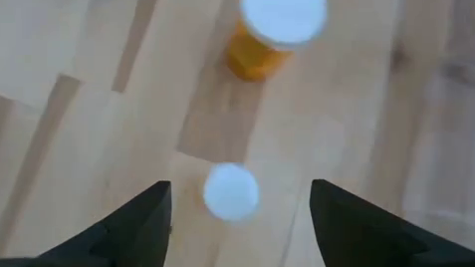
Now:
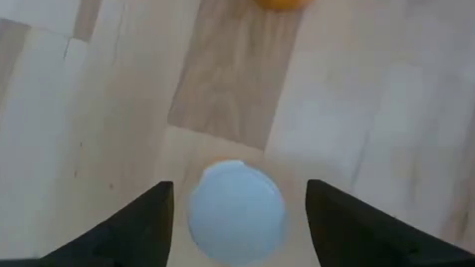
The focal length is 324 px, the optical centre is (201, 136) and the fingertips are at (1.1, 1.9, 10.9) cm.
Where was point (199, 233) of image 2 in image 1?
[212, 206]
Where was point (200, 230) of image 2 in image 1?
[212, 204]
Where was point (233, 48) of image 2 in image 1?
[221, 102]
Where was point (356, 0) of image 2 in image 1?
[298, 77]
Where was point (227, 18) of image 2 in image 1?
[217, 83]
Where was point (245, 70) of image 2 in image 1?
[229, 116]
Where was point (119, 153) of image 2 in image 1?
[139, 170]
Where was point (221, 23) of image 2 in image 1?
[213, 86]
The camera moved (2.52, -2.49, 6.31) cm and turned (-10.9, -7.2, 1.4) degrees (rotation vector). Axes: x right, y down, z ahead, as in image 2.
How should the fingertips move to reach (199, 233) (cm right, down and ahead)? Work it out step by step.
Same point in image 1: (212, 206)
Lens distortion: small
With the camera's turn undone = (212, 206) rotated by (10.9, 7.2, -1.4) degrees = (254, 143)
Parallax in y = 143 - 233 = -90 px
Pixels from centre = 143 - 136 = 7 px
Depth = (focal length * move down - pixels from centre * move ahead) / parallax = (324 * (-2.49) - 7 * 6.31) / (-90) = (-806.76 - 44.17) / (-90) = -850.93 / (-90) = 9.5 cm
Right of the camera = (x - centre x) * depth / focal length = (199 - 201) * 9.5 / 324 = -0.1 cm
Down from the camera = (y - centre y) * depth / focal length = (233 - 136) * 9.5 / 324 = 2.8 cm
From the fingertips = (right, down, depth) - fingertips = (-0.1, 2.8, 9.5) - (1.1, 1.9, 10.9) = (-1.2, 0.9, -1.4) cm
Between the fingers? yes
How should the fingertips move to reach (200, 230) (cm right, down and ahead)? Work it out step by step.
Same point in image 1: (212, 204)
Lens distortion: small
With the camera's turn undone = (212, 204) rotated by (10.9, 7.2, -1.4) degrees = (253, 141)
Parallax in y = 141 - 230 = -89 px
Pixels from centre = 141 - 136 = 5 px
Depth = (focal length * move down - pixels from centre * move ahead) / parallax = (324 * (-2.49) - 5 * 6.31) / (-89) = (-806.76 - 31.55) / (-89) = -838.31 / (-89) = 9.4 cm
Right of the camera = (x - centre x) * depth / focal length = (200 - 201) * 9.4 / 324 = 0.0 cm
Down from the camera = (y - centre y) * depth / focal length = (230 - 136) * 9.4 / 324 = 2.7 cm
From the fingertips = (right, down, depth) - fingertips = (0.0, 2.7, 9.4) - (1.1, 1.9, 10.9) = (-1.1, 0.8, -1.5) cm
Between the fingers? yes
